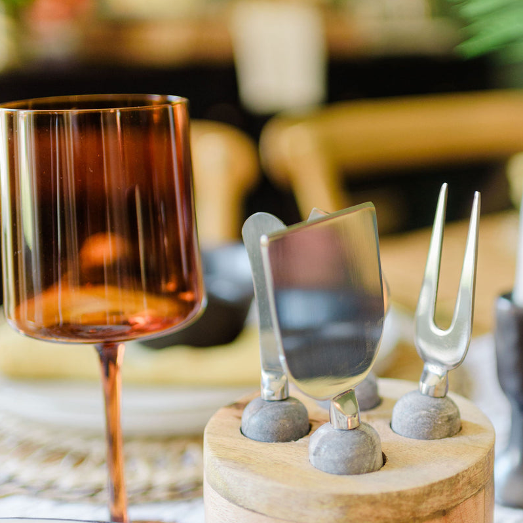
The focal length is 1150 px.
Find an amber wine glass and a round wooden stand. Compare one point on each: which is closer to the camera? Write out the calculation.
Amber wine glass: pixel (100, 231), depth ≈ 46.0 cm
Round wooden stand: pixel (368, 516), depth ≈ 39.5 cm
Depths: 39.5 < 46.0
Closer: round wooden stand
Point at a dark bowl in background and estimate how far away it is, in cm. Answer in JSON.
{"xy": [218, 300], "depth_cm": 64.9}
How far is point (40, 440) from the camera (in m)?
0.59
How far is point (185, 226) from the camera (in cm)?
48.1
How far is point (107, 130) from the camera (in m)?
0.45
